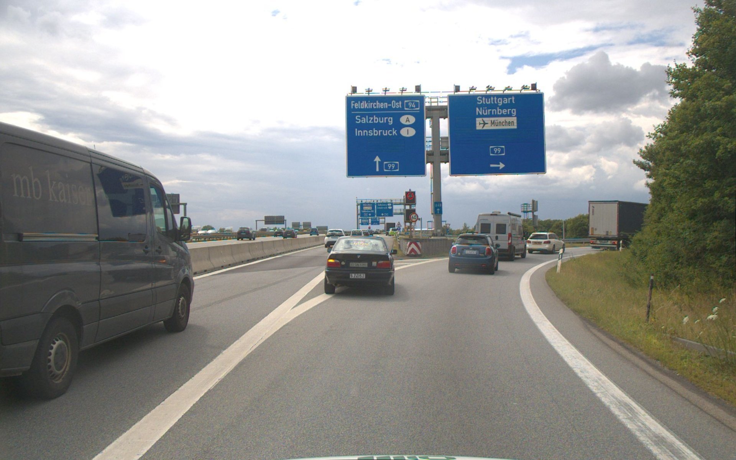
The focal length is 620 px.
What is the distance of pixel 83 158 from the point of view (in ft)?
20.4

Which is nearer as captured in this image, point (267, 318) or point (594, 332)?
point (594, 332)

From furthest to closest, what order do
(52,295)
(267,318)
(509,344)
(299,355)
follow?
(267,318)
(509,344)
(299,355)
(52,295)

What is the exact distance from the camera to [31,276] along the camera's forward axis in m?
5.04

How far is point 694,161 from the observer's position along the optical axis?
16.2 m

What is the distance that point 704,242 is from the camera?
16.3m

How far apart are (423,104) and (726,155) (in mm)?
30336

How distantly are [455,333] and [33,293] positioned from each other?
5.87m

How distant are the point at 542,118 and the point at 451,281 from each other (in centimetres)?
2899

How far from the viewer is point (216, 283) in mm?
17479

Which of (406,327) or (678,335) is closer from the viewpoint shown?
(678,335)

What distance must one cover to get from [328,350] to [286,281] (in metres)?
10.7

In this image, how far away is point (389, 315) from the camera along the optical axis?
11.2m

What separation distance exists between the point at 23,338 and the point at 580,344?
6615mm

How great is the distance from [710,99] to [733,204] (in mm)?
2669

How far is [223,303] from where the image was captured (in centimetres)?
1286

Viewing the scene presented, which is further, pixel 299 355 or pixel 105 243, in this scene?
pixel 299 355

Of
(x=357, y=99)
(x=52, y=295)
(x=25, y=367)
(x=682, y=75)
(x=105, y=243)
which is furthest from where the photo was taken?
(x=357, y=99)

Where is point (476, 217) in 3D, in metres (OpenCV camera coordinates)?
(5.67, -0.47, 34.15)

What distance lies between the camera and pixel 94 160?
650 centimetres

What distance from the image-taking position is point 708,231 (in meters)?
16.3

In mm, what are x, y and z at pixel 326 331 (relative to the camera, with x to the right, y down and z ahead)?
(-727, 1519, 9396)

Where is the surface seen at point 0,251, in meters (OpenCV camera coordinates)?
(-2.78, 0.18, 4.60)
